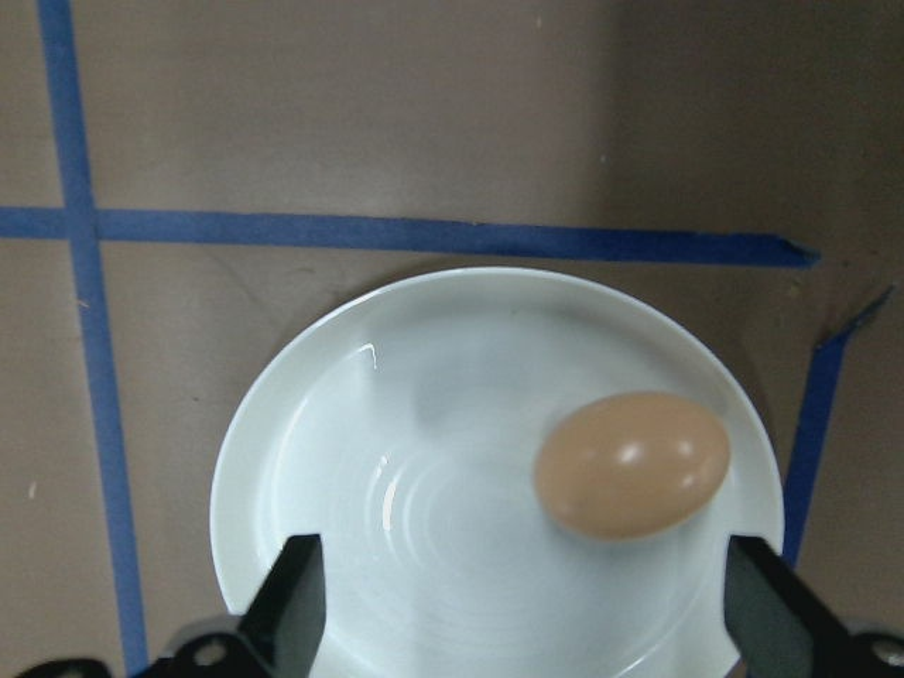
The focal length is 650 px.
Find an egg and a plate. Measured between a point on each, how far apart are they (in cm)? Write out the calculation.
Egg: at (630, 465), depth ≈ 21.0 cm
Plate: at (283, 410), depth ≈ 21.4 cm
Offset across the image ≈ 11.4 cm
Depth offset = 21.4 − 21.0 = 0.4 cm
Total distance = √(offset across the image² + depth offset²) = √(11.4² + 0.4²) = 11.4 cm
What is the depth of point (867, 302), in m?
0.21
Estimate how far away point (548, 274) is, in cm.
19.5
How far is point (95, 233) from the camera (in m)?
0.21
